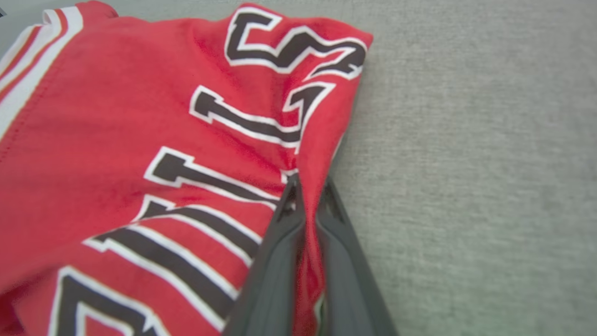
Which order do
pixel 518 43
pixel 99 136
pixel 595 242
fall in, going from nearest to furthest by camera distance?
pixel 595 242 < pixel 99 136 < pixel 518 43

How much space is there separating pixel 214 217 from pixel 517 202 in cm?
9.5

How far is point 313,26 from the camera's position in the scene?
0.360ft

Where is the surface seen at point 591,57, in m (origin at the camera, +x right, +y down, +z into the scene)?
(0.129, -0.049, 0.108)

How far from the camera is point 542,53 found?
0.114 metres

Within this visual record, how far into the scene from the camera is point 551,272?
0.071 m

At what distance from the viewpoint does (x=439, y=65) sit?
4.78 inches

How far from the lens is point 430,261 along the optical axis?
0.079 m

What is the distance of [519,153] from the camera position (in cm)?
9.1

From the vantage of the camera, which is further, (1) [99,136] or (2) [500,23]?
(2) [500,23]

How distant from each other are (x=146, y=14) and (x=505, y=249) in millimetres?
280

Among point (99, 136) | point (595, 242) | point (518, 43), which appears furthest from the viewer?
point (518, 43)

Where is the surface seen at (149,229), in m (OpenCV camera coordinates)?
(-0.042, 0.017, 0.078)

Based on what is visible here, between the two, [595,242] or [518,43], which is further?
[518,43]

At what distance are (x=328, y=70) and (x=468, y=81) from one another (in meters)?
0.062

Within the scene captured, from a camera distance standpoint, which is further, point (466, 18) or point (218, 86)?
point (466, 18)

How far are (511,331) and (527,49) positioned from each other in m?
0.121

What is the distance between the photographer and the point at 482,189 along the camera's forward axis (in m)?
0.087

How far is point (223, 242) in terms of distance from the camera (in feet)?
0.252

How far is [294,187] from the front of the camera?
0.293 ft

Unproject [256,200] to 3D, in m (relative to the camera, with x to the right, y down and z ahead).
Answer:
(-0.014, 0.011, 0.092)

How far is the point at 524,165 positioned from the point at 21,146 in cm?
17.9
